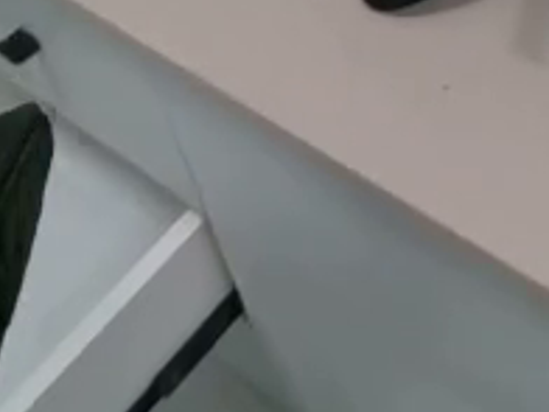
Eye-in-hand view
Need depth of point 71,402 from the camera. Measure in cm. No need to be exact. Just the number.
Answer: 73
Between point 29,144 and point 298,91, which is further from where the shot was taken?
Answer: point 298,91
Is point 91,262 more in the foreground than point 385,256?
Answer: Nope.
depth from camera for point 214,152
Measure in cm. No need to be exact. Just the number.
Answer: 56
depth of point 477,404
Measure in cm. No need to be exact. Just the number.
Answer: 59
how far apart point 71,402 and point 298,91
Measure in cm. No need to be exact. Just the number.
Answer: 39
